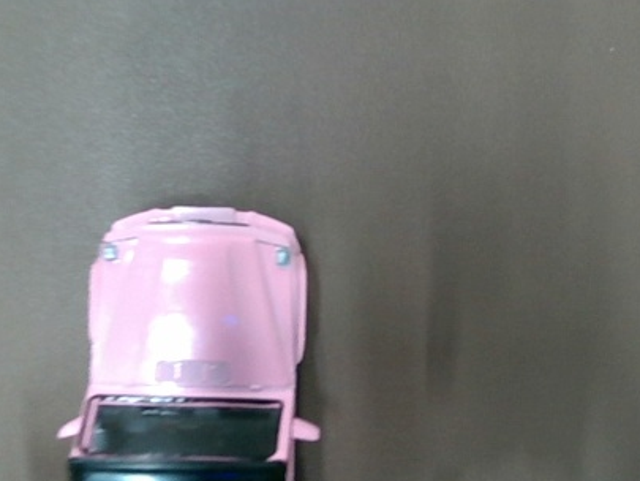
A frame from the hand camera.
**Depth reading at the point at x=21, y=193? Measure in inches. Tell me briefly.**
Along the camera's viewing axis, the point at x=21, y=193 is 6.4 inches out.

**Depth reading at the point at x=193, y=53? Measure in inches. Tell me briefly.**
Along the camera's viewing axis, the point at x=193, y=53 is 6.5 inches out.

**Depth reading at the point at x=116, y=453? Measure in inches. Tell me briefly.**
Along the camera's viewing axis, the point at x=116, y=453 is 4.8 inches out.

